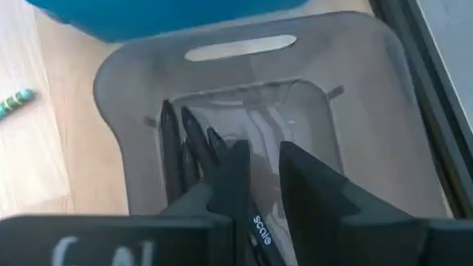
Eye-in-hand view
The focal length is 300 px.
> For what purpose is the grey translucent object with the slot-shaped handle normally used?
Holding or carrying small items
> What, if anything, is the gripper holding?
The gripper does not appear to be holding anything, as its jaws are open.
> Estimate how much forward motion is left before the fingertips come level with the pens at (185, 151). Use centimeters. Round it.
8 centimeters along the approach axis.
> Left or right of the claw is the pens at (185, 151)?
Should be left.
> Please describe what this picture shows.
The picture shows an open black gripper above a grey translucent tray containing several dark pen-like objects, with a blue object at the top and a green crayon-like object on the light wooden surface to the left.
